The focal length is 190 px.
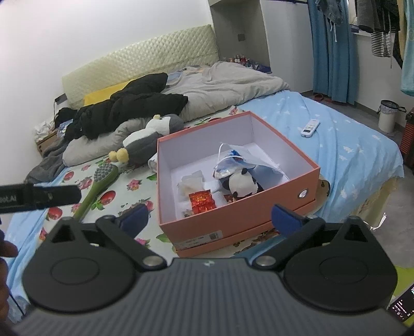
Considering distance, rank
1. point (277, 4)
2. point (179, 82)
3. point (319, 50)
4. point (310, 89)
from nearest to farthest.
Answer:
point (179, 82) → point (277, 4) → point (319, 50) → point (310, 89)

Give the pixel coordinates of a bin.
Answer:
(387, 116)

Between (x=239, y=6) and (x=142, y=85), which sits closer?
(x=142, y=85)

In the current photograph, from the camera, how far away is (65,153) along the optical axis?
836 mm

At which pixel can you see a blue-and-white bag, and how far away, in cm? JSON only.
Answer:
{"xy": [230, 165], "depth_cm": 39.9}

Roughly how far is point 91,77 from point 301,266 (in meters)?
2.31

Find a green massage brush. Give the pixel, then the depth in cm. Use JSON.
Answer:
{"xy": [101, 184], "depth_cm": 60.3}

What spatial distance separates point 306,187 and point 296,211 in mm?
58

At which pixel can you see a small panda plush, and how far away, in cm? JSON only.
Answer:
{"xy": [242, 184], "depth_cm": 38.2}

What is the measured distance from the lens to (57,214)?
526mm

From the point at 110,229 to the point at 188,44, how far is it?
2211 millimetres

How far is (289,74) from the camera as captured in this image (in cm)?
197.6

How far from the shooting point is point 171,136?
573 mm

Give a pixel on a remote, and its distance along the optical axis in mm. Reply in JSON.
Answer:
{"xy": [310, 128], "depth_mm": 627}

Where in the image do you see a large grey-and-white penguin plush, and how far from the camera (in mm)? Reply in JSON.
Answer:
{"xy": [147, 140], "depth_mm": 647}

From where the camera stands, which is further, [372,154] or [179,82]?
[179,82]

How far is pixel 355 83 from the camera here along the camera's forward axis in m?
1.63

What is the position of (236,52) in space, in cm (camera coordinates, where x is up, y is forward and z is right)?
(132.6, 206.3, 32.6)

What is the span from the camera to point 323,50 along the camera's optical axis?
5.788 ft

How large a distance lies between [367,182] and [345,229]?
1.711 ft

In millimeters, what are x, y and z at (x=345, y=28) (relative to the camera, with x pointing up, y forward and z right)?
(1408, 1268, 1436)

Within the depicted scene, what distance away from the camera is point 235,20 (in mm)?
1842

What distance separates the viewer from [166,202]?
1.297 feet
